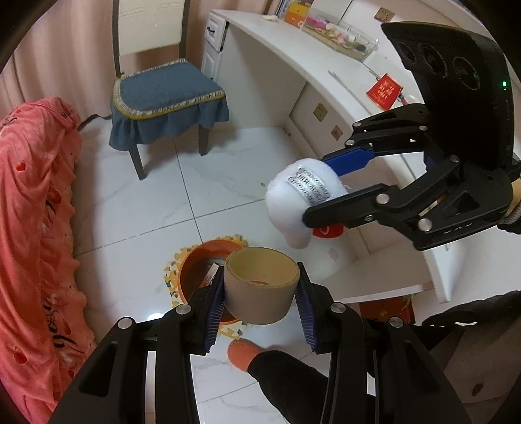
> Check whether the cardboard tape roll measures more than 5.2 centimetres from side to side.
No
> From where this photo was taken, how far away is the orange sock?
65.4 centimetres
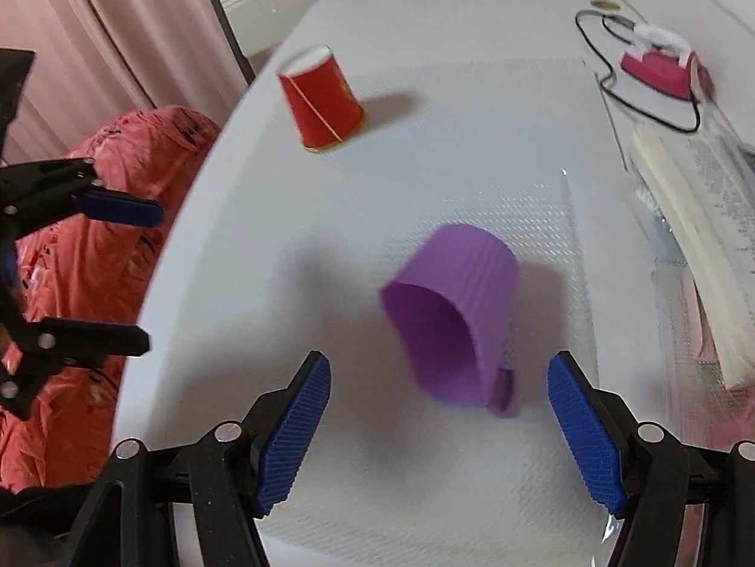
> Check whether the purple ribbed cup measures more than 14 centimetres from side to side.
No
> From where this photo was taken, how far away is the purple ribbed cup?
15.5 centimetres
